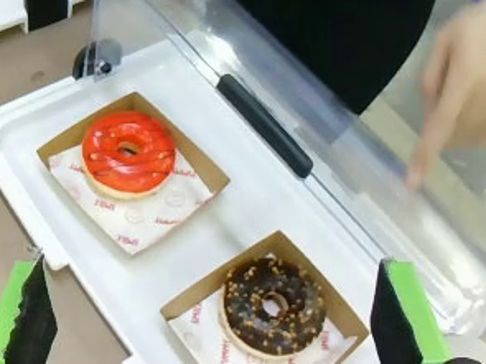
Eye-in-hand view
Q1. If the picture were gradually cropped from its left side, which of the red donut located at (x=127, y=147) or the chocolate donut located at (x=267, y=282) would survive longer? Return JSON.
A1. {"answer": "the chocolate donut"}

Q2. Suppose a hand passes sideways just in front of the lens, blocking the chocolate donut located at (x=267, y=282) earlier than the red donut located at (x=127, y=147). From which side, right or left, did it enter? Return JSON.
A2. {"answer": "right"}

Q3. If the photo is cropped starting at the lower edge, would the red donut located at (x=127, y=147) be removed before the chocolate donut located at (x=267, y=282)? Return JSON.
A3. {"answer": "no"}

